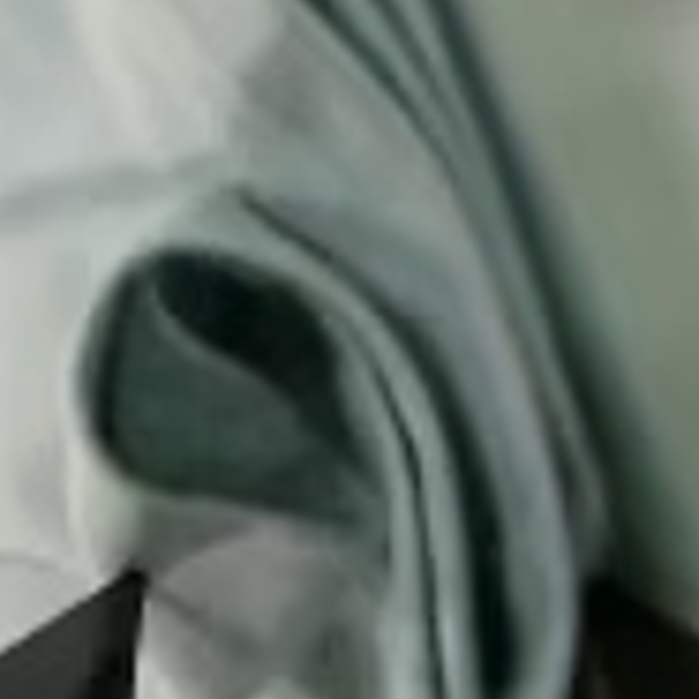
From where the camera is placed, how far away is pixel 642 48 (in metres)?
0.152

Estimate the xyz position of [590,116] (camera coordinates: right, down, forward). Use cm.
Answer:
(2.2, -2.2, 16.0)

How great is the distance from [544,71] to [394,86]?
0.053ft

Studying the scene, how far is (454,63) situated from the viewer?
0.558 feet

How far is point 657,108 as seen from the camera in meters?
0.154

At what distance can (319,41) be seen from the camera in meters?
0.170

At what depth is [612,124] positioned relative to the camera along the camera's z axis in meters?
0.159

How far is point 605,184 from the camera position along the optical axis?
16.3 centimetres

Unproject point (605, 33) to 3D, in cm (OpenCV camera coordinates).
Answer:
(2.3, -2.8, 15.4)

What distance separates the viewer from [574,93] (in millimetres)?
160

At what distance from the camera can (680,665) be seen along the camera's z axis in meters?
0.167

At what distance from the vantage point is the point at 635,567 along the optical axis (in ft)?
0.606

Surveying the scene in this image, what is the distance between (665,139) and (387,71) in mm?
30

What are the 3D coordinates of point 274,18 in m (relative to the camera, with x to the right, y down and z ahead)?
(-0.007, -0.033, 0.171)
